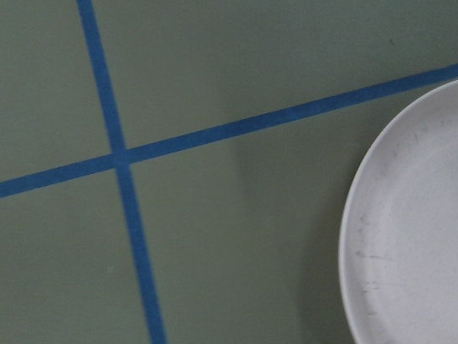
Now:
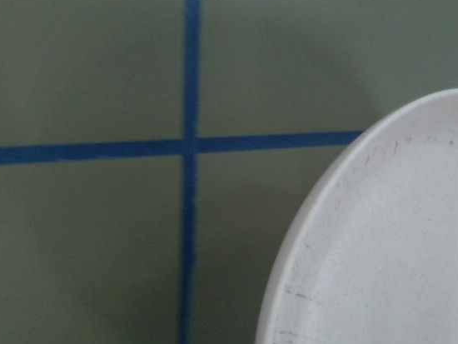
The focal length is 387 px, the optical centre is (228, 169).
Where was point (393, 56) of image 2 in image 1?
out of view
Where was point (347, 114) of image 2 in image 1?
out of view
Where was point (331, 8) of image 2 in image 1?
out of view
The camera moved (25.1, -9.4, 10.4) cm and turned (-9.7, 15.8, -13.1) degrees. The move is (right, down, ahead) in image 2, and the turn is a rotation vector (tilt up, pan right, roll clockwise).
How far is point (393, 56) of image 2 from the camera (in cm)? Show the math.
Same point in image 1: out of view, so can't triangulate
Estimated depth ≈ 28.0 cm
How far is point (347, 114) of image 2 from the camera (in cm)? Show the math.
Same point in image 1: out of view, so can't triangulate
Estimated depth ≈ 27.2 cm
